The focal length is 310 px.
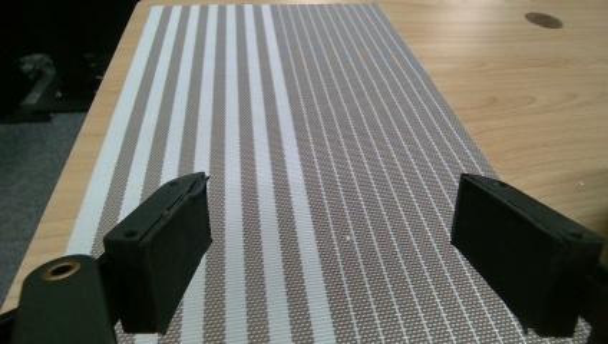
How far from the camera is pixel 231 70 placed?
12.14 inches

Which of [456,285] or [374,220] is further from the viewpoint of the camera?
[374,220]

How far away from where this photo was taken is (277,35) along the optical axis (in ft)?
1.178

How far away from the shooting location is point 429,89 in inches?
12.14

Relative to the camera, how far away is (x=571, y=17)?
1.449 ft

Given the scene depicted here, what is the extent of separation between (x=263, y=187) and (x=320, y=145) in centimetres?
6.0

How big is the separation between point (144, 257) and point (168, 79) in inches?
10.71

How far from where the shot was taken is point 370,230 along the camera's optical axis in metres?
0.204

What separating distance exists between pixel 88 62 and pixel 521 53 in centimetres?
138.1

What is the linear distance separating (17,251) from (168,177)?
3.081 ft

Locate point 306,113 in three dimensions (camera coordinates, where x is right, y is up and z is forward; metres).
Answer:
(0.003, 0.051, 0.274)

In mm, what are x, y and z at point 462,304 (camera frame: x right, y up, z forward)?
(91, -76, 176)

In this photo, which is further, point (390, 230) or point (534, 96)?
point (534, 96)

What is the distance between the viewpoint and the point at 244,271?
182 millimetres

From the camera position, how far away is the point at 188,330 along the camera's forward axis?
0.161m

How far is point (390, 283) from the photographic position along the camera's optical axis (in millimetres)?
182

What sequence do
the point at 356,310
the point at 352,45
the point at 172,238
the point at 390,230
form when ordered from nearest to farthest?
1. the point at 172,238
2. the point at 356,310
3. the point at 390,230
4. the point at 352,45

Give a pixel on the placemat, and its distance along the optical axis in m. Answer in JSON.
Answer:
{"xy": [287, 144], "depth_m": 0.249}
